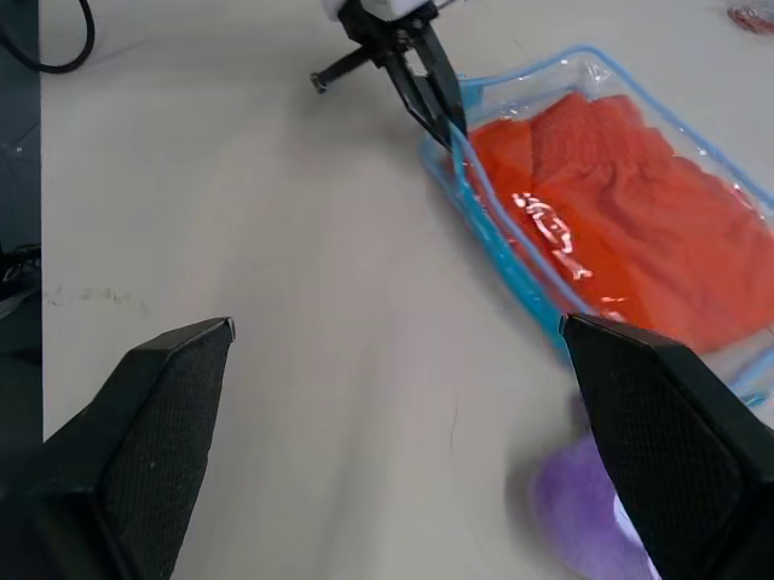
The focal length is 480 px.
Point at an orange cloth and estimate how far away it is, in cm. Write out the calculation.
Position in the image: (662, 248)
Edges: (515, 120), (758, 330)
Apparent size = √((758 - 515)² + (330 - 120)²) = 321 px
Actual size ≈ 19.8 cm
Depth = focal length × actual size / apparent size = 480 × 19.8 / 321 = 29.6 cm
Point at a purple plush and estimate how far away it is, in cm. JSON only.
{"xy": [589, 552], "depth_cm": 19.6}
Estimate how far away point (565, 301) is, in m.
0.26
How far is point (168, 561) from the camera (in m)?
0.07
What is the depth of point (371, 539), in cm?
21.2
